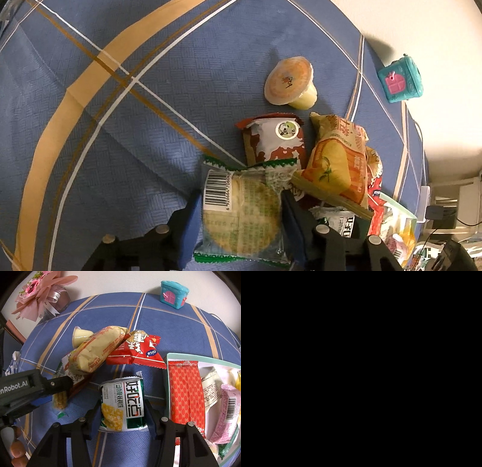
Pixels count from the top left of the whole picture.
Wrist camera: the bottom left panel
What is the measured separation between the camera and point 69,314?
0.242 m

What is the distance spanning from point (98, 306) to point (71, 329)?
0.113 meters

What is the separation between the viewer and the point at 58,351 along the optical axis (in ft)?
0.586

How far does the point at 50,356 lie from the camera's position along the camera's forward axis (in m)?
0.180

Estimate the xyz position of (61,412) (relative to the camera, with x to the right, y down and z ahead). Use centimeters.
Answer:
(-10.7, 6.2, 12.9)

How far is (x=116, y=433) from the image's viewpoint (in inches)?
4.39

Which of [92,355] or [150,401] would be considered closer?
[92,355]

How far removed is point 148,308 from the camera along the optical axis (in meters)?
0.190

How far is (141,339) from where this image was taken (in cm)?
10.4

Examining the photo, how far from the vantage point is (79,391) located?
0.139 meters

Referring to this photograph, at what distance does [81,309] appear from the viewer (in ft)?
0.783

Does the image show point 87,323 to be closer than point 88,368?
No

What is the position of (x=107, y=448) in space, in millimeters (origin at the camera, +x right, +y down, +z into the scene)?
(-22, 103, 104)

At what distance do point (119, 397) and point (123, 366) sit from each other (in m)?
0.058

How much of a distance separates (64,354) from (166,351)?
0.675 feet

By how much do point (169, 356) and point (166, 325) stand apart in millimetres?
104

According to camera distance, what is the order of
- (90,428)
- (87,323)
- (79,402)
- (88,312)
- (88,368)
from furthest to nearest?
(88,312), (87,323), (79,402), (88,368), (90,428)
